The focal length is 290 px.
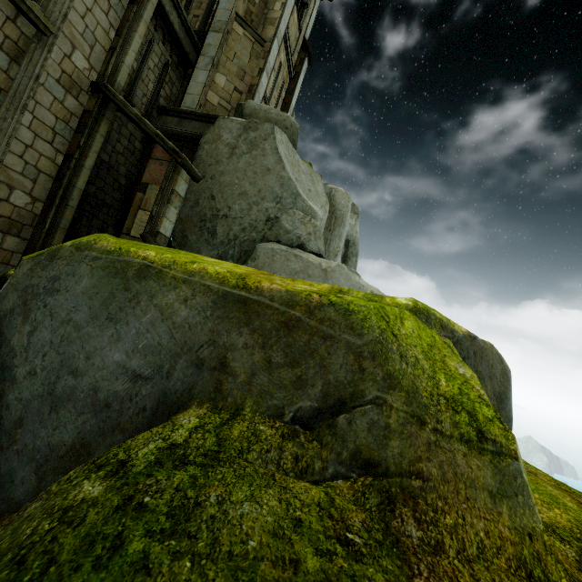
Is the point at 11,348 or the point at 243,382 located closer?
the point at 243,382

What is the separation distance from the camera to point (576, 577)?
114cm

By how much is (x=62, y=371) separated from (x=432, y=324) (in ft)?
9.94

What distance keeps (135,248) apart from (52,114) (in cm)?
796

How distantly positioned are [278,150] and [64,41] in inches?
229

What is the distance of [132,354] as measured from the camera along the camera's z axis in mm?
1919

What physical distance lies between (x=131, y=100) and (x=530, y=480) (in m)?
13.0

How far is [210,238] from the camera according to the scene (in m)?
8.95

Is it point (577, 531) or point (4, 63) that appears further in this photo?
point (4, 63)

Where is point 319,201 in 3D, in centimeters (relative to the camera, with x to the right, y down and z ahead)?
(112, -349, 1133)

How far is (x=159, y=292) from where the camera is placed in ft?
6.69

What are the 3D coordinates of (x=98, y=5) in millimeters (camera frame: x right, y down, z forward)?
(-5076, -7524, 7680)

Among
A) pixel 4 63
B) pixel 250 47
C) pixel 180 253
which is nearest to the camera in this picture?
pixel 180 253

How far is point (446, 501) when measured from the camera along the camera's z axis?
116 centimetres

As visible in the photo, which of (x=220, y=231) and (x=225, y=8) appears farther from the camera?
(x=225, y=8)

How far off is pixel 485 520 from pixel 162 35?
571 inches

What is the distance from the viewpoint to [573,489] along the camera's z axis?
2.50 m

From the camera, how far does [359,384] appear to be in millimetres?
1452

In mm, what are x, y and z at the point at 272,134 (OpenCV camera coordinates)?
(-602, -5062, 9391)

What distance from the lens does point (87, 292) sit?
2.20 metres

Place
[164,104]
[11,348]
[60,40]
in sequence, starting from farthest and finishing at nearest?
1. [164,104]
2. [60,40]
3. [11,348]

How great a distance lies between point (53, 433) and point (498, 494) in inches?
101

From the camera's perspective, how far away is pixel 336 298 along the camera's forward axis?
1828 mm
